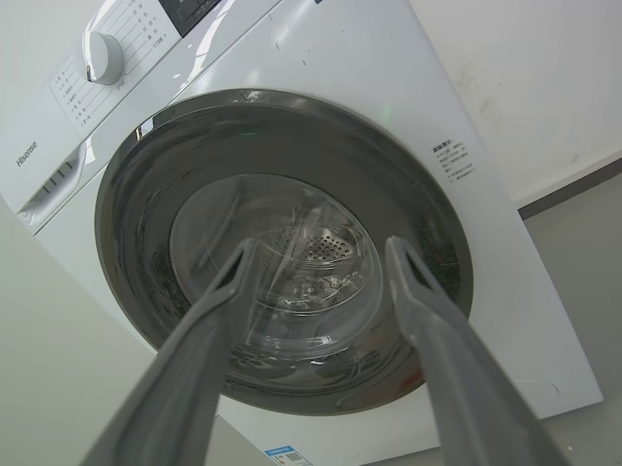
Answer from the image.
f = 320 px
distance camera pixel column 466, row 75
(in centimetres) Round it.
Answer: Its depth is about 75 cm.
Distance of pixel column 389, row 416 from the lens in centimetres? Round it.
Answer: It's 56 cm away.
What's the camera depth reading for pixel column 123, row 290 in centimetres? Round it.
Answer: 47 cm or so.
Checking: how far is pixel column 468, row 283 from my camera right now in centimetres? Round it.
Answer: I'd estimate 34 cm.
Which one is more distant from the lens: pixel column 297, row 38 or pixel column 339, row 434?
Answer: It would be pixel column 339, row 434.
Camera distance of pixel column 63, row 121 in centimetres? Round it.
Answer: Somewhere near 43 cm.
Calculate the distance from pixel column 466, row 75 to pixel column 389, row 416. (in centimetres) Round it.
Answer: Straight line: 76 cm.
